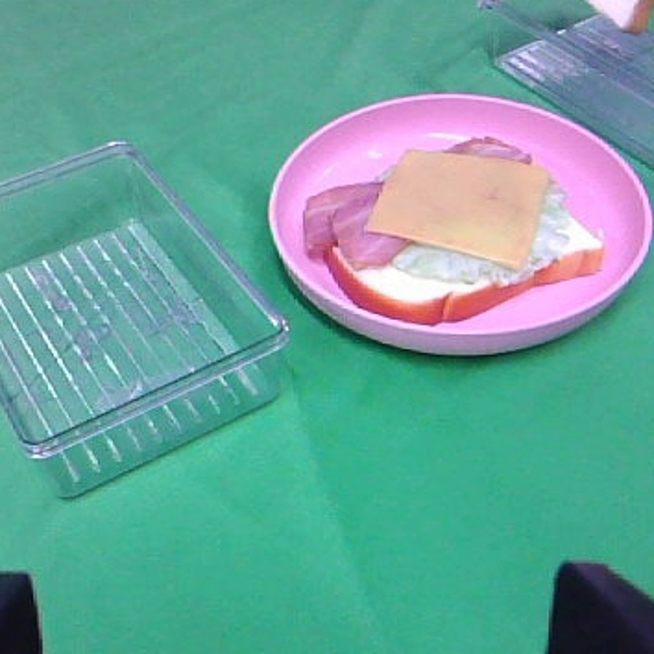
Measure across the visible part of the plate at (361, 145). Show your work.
Actual size ≈ 20.8 cm
Edges: (270, 224), (653, 224)
Apparent size = 653 − 270 = 383 px
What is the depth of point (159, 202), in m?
0.518
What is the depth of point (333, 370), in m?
0.476
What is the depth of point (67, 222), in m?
0.544
